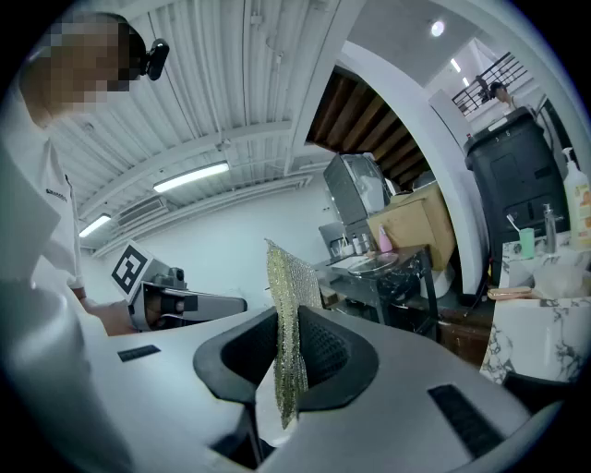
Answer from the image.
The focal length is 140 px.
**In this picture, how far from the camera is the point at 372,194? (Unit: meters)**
1.426 m

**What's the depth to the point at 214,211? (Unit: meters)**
2.884 m

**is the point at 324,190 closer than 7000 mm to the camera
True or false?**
true

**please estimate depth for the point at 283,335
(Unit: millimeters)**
90 mm

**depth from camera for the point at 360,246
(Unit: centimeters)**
124.4 cm

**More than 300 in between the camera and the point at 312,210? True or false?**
false

